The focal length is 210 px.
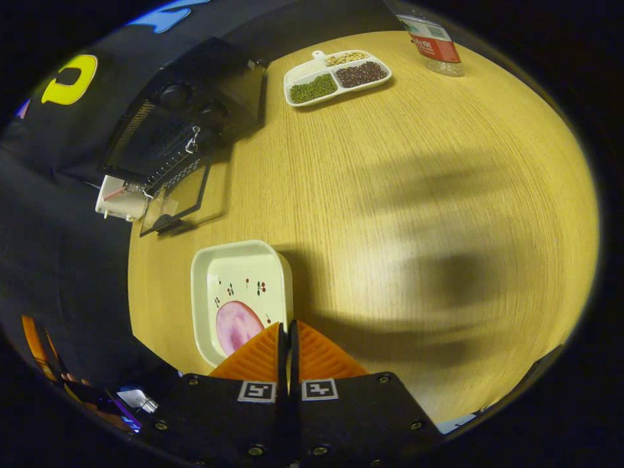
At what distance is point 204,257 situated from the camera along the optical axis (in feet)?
0.639

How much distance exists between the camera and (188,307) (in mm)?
264

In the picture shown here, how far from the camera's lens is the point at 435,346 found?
4.62 inches

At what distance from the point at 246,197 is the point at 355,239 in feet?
0.495

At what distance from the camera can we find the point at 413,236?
0.148 metres

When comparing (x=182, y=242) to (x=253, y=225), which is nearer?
(x=253, y=225)

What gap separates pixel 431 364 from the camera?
11.3 centimetres

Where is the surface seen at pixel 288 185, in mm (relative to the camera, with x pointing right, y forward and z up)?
(-24, 217, 59)

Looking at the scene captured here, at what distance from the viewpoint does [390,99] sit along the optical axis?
176 mm

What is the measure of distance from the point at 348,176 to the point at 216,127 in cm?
20.5

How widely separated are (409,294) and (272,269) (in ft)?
0.366

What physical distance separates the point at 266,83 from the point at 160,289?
525 millimetres

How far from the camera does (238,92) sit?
0.688ft

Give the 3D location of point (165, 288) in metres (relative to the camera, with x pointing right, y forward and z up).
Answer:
(-0.279, 0.313, -0.121)

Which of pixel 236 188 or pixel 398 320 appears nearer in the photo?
pixel 398 320

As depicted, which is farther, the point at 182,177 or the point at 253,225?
the point at 182,177

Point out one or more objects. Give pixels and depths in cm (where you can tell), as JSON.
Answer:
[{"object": "oven", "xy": [186, 120], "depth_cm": 21.0}, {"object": "plastic bottle", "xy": [430, 45]}, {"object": "white square plate", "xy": [238, 273], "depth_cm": 18.0}]

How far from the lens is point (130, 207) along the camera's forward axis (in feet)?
1.299
